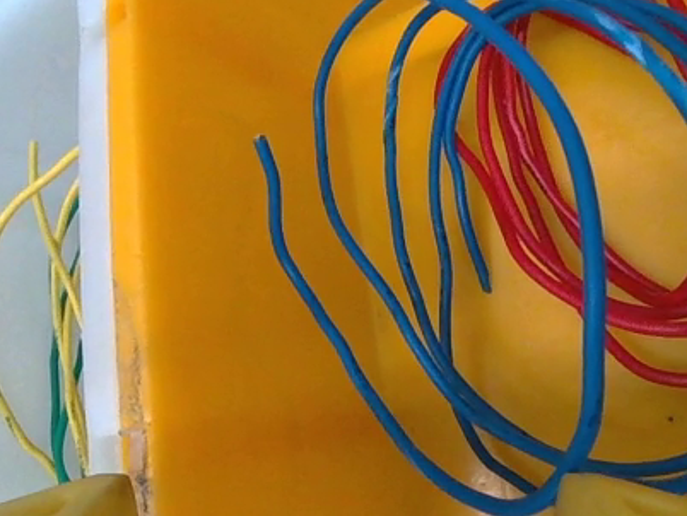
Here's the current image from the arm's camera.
How far away from the viewer does the spot at [330, 417] sit (mm)? A rough figure will do.
Answer:
150 millimetres
I need to know if the spot at [617, 64] is closer than 200 millimetres to the camera. True or false?
Answer:
True
In this picture, how far from the camera is the yellow bin at pixel [240, 486] (mm)? A rough figure will do.
Answer:
124 millimetres
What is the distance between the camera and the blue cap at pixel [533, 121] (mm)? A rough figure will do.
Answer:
No blue cap in view
